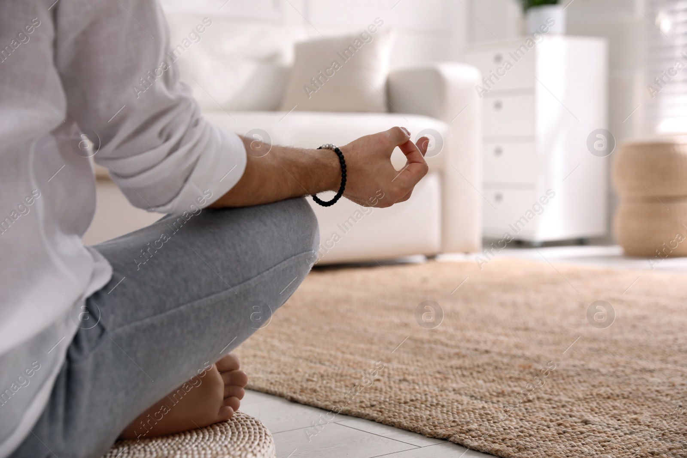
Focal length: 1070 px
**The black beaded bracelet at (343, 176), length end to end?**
0.07 m

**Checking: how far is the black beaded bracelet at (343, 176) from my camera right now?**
1.25 m

